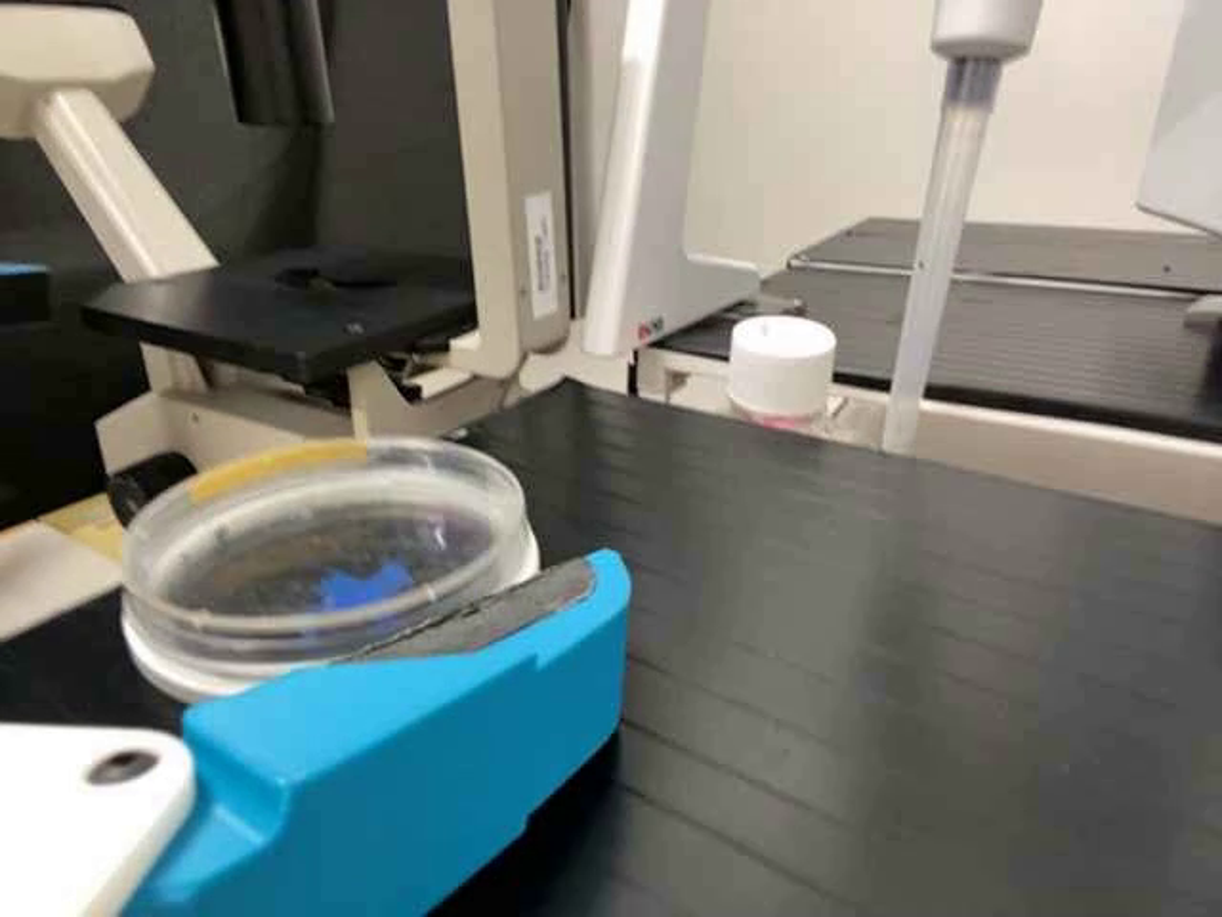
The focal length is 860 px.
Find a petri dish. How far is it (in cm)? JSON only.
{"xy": [287, 558], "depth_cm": 21.0}
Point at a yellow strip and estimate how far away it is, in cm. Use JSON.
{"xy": [273, 463], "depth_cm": 23.9}
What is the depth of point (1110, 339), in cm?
42.3
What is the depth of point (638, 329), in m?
0.40
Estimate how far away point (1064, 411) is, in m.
0.34
